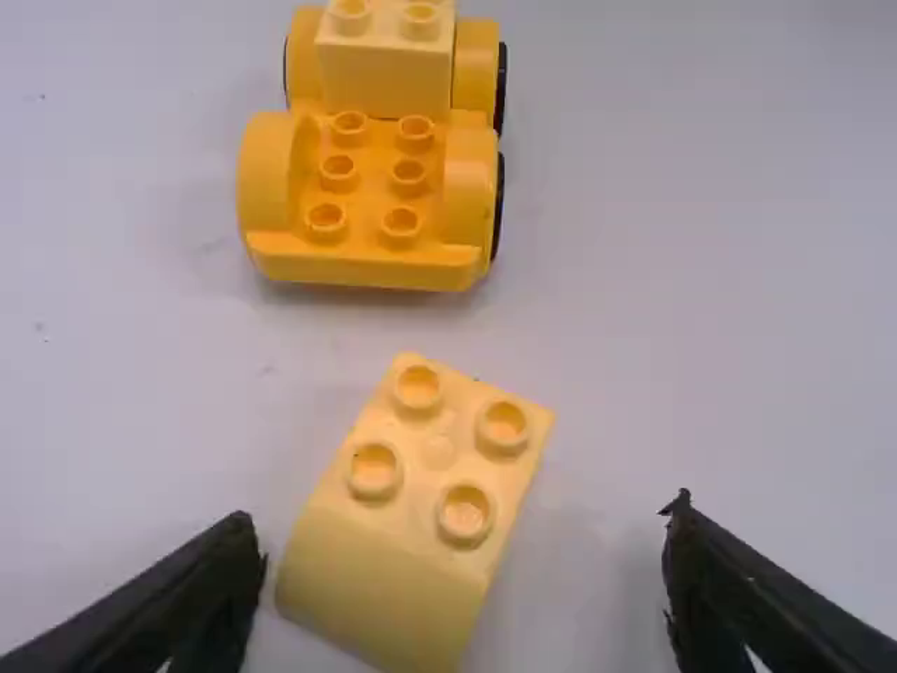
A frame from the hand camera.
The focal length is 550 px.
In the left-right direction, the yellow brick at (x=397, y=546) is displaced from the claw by 0.4in to the left.
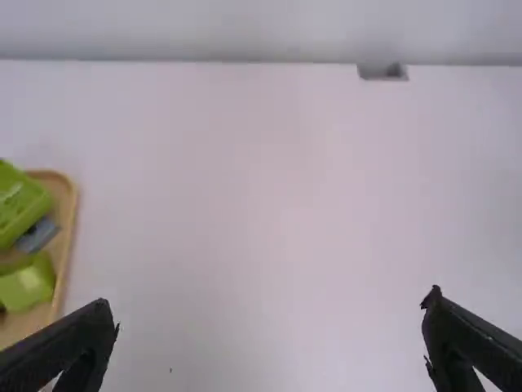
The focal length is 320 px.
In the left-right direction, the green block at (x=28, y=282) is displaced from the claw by 7.2in to the left.
